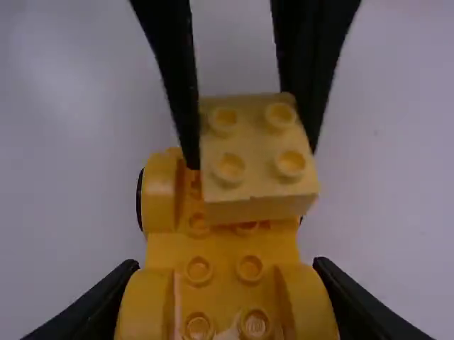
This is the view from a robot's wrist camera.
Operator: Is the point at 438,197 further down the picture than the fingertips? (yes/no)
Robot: No
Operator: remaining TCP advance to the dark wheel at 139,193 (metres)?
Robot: Roughly 0.01 metres
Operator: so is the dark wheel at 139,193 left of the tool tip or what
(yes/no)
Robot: Yes
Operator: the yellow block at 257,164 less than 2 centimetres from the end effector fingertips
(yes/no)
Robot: No
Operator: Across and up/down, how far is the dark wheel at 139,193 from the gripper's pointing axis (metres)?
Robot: 0.03 metres to the left; 0.03 metres up
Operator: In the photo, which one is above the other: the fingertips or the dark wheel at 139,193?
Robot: The dark wheel at 139,193
